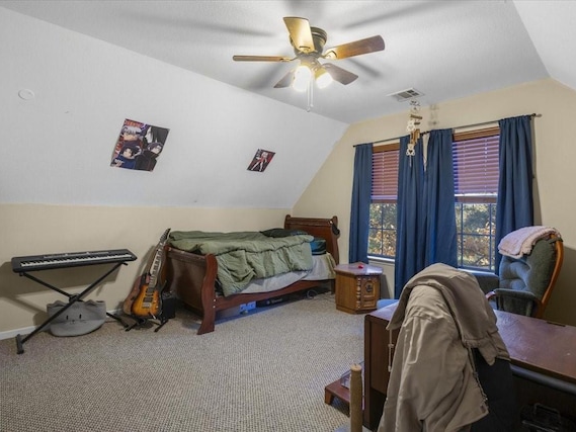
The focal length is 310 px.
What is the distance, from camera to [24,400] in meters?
2.01

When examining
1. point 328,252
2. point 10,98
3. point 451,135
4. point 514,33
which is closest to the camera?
point 514,33

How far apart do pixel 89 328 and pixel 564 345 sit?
359cm

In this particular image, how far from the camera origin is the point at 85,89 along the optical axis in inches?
104

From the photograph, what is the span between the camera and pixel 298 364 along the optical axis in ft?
8.04

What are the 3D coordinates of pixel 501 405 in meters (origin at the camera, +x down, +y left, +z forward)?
(0.61, -0.69, 0.97)

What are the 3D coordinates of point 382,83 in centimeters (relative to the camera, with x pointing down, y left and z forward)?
(-128, -91, 297)

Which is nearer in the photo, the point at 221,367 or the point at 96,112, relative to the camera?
the point at 221,367

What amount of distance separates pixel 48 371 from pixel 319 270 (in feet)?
9.51

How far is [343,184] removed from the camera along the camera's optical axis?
453 centimetres

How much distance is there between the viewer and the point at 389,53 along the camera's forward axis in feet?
7.85

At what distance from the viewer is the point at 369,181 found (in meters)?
4.09

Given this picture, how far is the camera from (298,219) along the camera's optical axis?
16.8 feet

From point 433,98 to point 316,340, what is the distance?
2835 mm

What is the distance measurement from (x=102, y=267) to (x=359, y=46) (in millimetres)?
3377

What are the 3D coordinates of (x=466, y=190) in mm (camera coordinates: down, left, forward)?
(-276, -1947, 3300)

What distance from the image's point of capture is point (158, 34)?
229 centimetres

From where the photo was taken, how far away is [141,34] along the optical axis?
231cm

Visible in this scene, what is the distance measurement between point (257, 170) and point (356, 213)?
4.96 ft

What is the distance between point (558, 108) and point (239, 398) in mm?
3518

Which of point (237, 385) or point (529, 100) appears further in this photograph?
point (529, 100)

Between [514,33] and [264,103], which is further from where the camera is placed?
[264,103]

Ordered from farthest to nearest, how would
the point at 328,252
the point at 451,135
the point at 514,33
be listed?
the point at 328,252, the point at 451,135, the point at 514,33
